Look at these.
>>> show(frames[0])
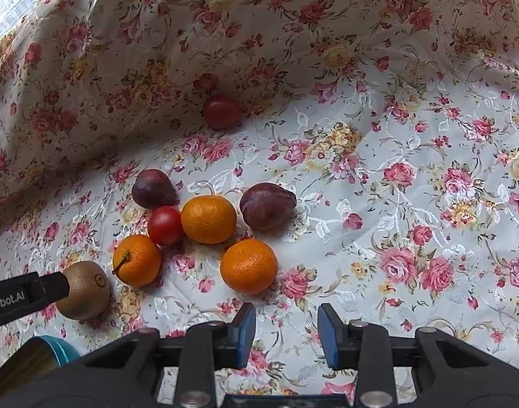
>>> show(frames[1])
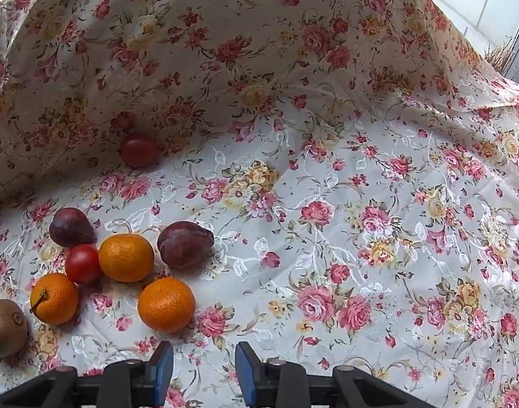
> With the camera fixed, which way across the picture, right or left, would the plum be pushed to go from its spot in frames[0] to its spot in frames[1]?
left
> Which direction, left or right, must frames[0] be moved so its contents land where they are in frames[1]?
left
